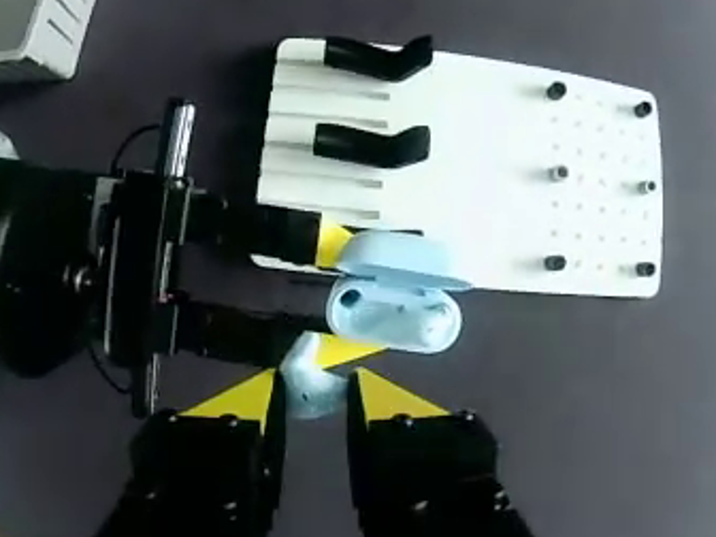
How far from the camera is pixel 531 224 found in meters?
0.285

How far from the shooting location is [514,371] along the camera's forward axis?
29.2cm

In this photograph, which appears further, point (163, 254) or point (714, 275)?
point (714, 275)

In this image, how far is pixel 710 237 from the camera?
0.963 ft

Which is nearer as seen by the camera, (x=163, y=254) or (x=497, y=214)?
(x=163, y=254)

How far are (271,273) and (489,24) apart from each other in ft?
0.790

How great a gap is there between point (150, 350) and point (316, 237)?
0.080m

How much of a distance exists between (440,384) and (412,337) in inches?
5.84

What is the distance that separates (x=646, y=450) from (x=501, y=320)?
0.611ft

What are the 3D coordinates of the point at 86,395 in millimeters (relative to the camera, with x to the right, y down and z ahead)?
(-200, 102, 286)

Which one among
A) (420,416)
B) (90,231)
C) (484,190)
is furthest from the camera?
(484,190)

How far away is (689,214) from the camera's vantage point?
29.3cm

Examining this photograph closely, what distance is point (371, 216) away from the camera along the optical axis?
0.928 feet

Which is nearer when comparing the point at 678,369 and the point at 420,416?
the point at 420,416

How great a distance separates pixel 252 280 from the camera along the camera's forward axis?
11.37 inches

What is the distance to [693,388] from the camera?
29.5 centimetres

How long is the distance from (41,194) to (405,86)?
0.785 feet

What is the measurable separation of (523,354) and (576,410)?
0.217 ft

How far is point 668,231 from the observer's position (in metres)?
0.293

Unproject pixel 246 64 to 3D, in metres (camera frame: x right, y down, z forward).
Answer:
(-0.079, -0.143, 0.289)

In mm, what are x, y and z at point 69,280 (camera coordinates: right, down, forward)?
(-88, 6, 118)

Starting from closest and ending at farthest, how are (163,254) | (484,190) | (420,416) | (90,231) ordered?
(420,416), (90,231), (163,254), (484,190)

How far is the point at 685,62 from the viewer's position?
0.962 feet
